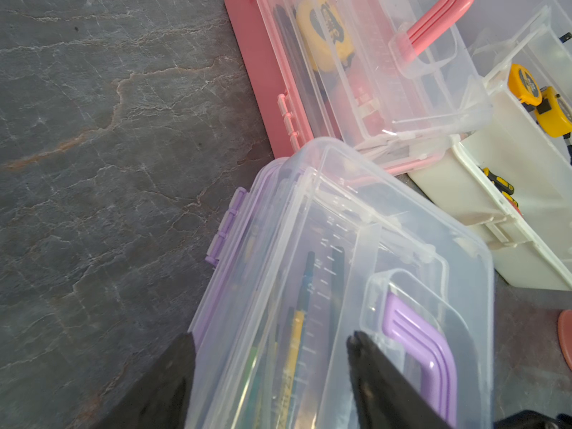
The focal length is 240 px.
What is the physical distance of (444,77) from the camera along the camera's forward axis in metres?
0.189

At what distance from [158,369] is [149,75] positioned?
24.1cm

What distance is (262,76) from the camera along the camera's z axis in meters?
0.238

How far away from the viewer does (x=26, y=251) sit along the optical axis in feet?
0.500

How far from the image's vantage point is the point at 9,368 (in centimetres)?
13.8

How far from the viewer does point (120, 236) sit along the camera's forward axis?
0.587 feet

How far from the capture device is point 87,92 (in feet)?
0.624

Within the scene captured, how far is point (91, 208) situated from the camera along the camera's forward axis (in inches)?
6.87

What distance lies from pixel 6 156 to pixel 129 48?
0.438 feet

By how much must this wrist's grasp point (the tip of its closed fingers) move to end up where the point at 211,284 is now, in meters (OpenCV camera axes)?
(-0.054, 0.005, 0.100)

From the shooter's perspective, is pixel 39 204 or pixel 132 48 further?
pixel 132 48

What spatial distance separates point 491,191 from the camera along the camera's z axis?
0.937ft

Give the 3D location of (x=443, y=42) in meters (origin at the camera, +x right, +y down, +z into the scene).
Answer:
(0.122, -0.127, 0.198)

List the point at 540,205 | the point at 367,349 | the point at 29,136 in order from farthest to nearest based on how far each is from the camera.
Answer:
the point at 540,205, the point at 29,136, the point at 367,349

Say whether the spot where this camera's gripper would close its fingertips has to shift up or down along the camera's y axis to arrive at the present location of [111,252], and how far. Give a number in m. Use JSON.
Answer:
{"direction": "up", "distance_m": 0.022}

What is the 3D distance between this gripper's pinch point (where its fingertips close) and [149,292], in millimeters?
130

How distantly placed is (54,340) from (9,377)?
0.088 ft

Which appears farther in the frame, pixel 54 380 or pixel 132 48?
pixel 132 48

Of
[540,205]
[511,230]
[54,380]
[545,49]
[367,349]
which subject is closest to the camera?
[367,349]

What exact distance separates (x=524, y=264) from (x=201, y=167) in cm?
41.4

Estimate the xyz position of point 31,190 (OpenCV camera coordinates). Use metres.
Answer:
(-0.186, -0.016, 0.160)

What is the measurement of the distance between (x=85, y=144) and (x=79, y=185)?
0.106 ft

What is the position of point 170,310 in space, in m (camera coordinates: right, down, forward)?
(-0.091, 0.071, 0.183)

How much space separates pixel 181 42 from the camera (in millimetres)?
240

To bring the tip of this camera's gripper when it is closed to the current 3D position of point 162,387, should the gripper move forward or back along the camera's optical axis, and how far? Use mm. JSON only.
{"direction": "back", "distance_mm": 29}

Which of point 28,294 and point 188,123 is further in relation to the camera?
point 188,123

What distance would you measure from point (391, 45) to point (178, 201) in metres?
0.198
